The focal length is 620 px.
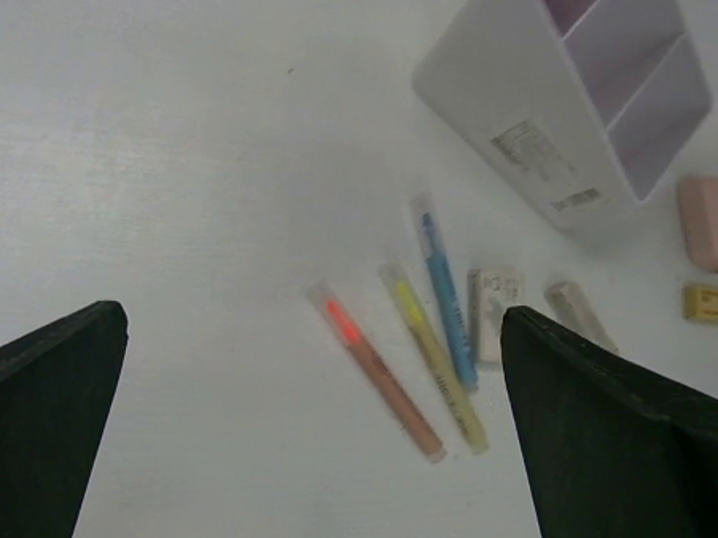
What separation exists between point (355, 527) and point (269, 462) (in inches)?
2.27

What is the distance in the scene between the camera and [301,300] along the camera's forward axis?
34.5cm

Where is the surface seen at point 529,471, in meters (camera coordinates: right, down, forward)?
(0.035, 0.042, 0.132)

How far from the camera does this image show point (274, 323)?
0.338 metres

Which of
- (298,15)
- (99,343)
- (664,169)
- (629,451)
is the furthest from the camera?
(298,15)

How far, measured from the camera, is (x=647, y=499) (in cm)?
8.3

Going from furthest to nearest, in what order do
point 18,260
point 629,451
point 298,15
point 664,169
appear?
point 298,15 > point 664,169 > point 18,260 > point 629,451

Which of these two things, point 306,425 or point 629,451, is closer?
point 629,451

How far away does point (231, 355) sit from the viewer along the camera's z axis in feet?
1.077

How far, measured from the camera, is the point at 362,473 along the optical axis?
338 mm

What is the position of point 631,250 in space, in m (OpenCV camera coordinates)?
(0.179, -0.012, 0.415)

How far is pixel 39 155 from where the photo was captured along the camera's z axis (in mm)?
317

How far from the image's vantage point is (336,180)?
0.363 m

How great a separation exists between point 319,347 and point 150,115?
0.159m

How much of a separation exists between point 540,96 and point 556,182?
0.062m

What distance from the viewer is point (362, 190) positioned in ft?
1.204

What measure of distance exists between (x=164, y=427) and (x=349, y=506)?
0.346 feet

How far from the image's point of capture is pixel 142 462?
30.7cm

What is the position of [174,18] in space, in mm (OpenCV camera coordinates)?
(-108, -146, 352)

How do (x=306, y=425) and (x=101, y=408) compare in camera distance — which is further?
(x=306, y=425)

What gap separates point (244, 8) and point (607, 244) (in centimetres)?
27.4

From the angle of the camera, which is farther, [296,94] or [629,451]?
[296,94]
